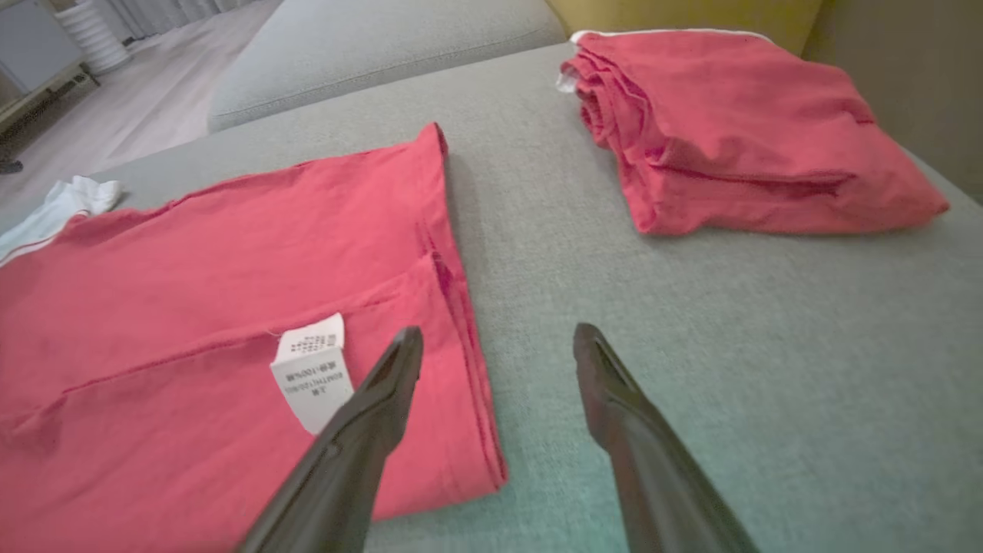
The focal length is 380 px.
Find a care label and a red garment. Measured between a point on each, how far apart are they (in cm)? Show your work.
Care label: at (312, 375), depth: about 14.0 cm
Red garment: at (155, 440), depth: about 15.7 cm
Gap in the image plane: about 8.4 cm
Depth gap = 15.7 - 14.0 = 1.7 cm
Distance = sqrt(gap in the image plane^2 + depth gap^2) = sqrt(8.4^2 + 1.7^2) = 8.6 cm
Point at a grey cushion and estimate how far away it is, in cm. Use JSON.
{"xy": [796, 342], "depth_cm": 15.0}
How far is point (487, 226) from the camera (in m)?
0.20
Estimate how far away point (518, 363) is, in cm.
16.0
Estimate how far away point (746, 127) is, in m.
0.18
